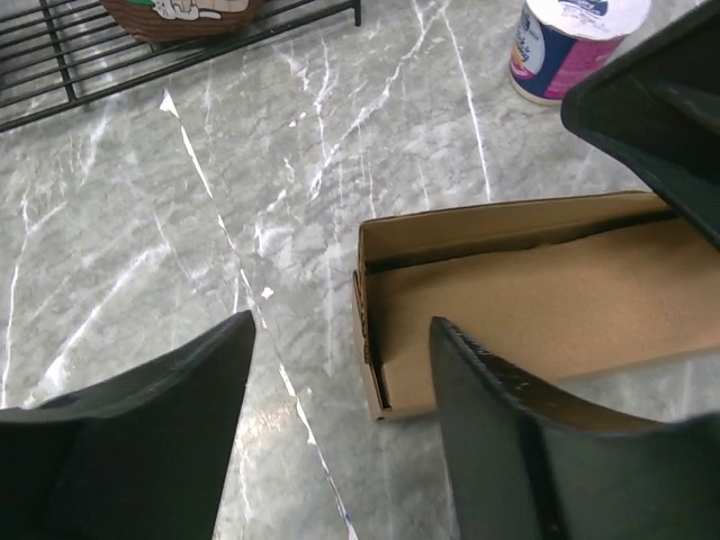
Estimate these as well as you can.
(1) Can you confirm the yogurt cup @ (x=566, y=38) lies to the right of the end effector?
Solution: yes
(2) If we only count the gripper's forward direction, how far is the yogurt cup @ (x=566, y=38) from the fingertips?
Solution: 181 mm
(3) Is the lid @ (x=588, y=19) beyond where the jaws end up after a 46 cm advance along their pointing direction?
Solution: no
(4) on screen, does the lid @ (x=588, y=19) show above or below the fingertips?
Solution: above
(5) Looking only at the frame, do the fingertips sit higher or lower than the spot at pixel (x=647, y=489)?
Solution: higher
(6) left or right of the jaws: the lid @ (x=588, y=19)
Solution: right
